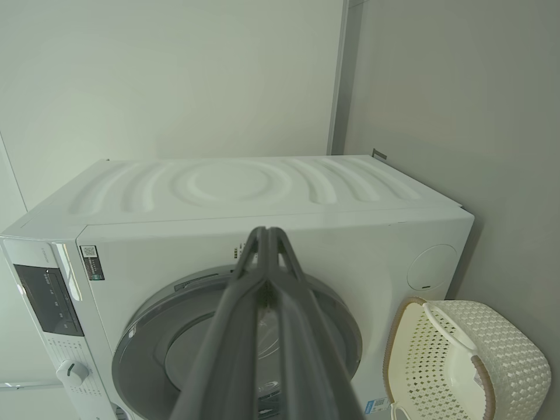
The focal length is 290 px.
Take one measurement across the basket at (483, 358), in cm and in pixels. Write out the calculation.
True size ≈ 27.1 cm
Edges: (384, 358), (545, 358)
Size in the image = 545 - 384 = 161 px
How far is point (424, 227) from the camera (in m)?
0.496
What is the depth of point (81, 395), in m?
0.559
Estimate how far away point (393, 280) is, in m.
0.534
